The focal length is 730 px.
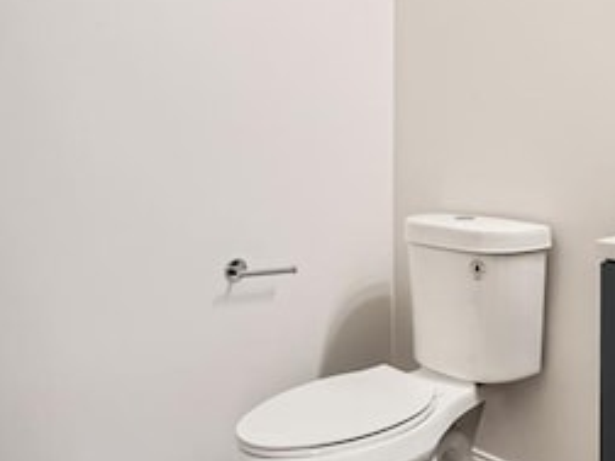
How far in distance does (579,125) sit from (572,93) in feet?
0.28

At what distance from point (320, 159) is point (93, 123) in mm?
628

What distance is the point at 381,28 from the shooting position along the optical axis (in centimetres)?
223

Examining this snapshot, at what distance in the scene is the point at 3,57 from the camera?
66.1 inches

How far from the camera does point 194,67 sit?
1914 mm

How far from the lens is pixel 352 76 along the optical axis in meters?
2.19

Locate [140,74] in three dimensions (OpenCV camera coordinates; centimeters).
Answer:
(-38, -38, 185)

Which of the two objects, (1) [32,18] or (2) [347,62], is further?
(2) [347,62]

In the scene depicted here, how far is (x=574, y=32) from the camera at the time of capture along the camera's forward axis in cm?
171

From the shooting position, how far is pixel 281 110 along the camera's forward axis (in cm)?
207

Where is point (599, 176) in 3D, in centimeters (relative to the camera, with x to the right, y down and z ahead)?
(72, -13, 169)

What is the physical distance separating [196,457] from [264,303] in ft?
1.32

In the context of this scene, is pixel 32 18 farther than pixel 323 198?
No

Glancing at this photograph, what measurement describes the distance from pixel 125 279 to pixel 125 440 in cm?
38

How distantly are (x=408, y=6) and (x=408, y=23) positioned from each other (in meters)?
0.05

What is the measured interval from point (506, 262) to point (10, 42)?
120 centimetres

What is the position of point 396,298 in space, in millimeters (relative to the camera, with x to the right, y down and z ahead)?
(292, 211, 2358)

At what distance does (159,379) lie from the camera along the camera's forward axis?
6.48 feet

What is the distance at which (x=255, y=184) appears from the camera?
205cm

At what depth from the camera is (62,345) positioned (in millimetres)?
1832
